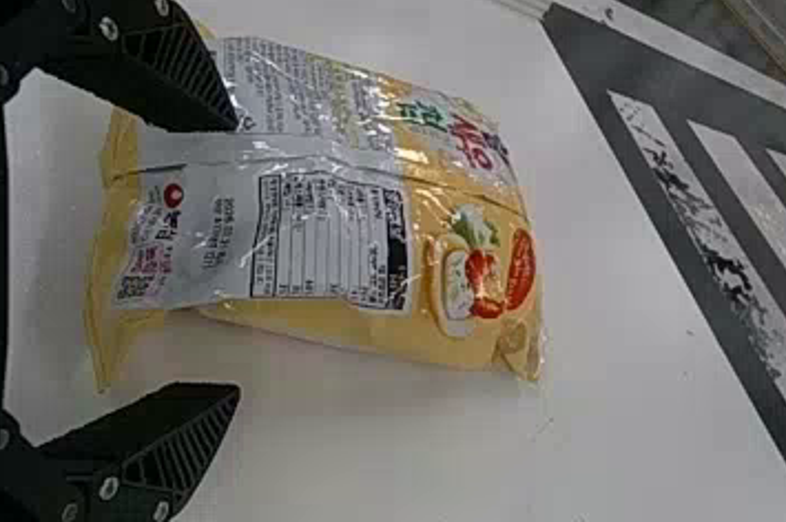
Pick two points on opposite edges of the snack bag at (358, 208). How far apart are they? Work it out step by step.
Actual size ≈ 20.1 cm
Endpoints: (105, 213), (524, 206)
Size in pixels = √((524 − 105)² + (213 − 206)²) = 419 px
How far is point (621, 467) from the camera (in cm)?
28.1
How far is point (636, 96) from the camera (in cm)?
281.1
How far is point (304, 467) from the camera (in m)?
0.201
